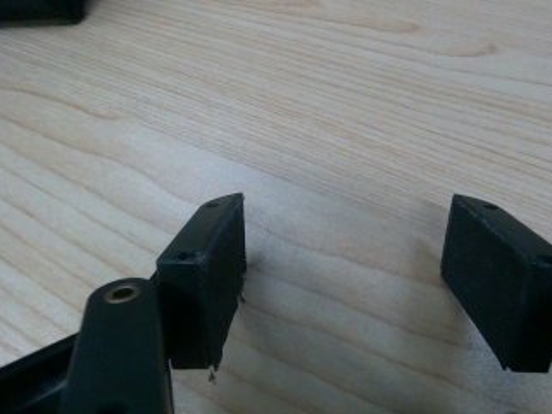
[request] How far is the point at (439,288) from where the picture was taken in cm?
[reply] 10.1 cm
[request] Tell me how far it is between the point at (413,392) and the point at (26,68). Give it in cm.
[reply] 18.3 cm
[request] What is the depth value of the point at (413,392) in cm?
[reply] 8.9 cm
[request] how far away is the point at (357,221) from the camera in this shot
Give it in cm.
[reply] 11.3 cm
